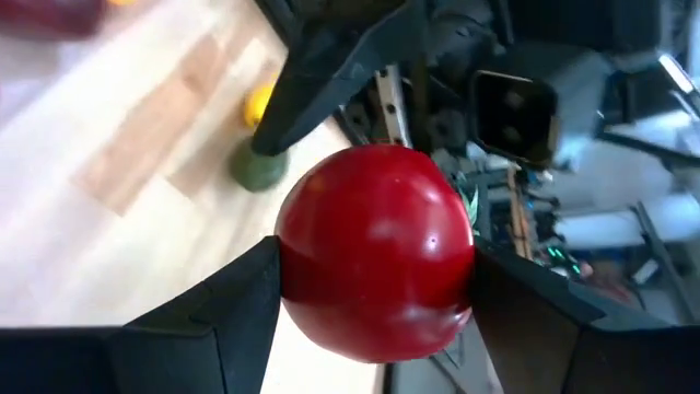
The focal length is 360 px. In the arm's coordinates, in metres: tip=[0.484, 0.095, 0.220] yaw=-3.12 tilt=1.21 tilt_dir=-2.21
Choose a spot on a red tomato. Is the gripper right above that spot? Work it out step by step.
Red tomato: at (373, 230)
Spot straight below the gripper: (51, 313)
Offset right in the picture ≈ -0.020 m (measured in the arm's xy plane; from this camera angle, the point appears right of the landing spot)
Offset up in the picture ≈ -0.001 m
Picture right, in the arm's axes = (cos(yaw), sin(yaw)) = (cos(-3.12), sin(-3.12)) = (-1.000, -0.022)
Picture up, in the arm's axes = (-sin(yaw), cos(yaw)) = (0.022, -1.000)
Move = offset right × picture right + offset up × picture up = -0.020 × (-1.000, -0.022) + (-0.001) × (0.022, -1.000) = (0.020, 0.001) m
Target = tip + move = (0.484, 0.095) + (0.020, 0.001) = (0.504, 0.096) m
Distance to move = √(0.020² + 0.001²) = 0.02002 m
Lined up (within 0.02 m)? 0.02002 ≥ 0.02, so no
